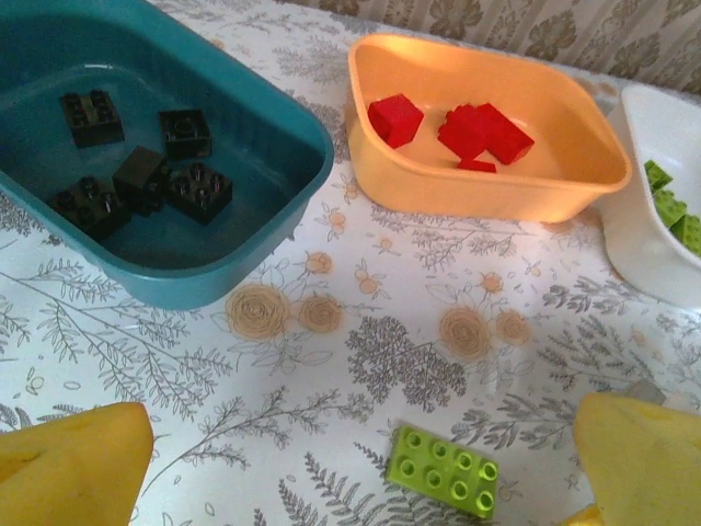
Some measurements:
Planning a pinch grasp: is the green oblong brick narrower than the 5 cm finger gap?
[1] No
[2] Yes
[2] Yes
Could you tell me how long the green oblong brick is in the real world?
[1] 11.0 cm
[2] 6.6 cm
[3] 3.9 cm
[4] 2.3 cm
[2] 6.6 cm
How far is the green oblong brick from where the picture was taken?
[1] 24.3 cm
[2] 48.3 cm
[1] 24.3 cm
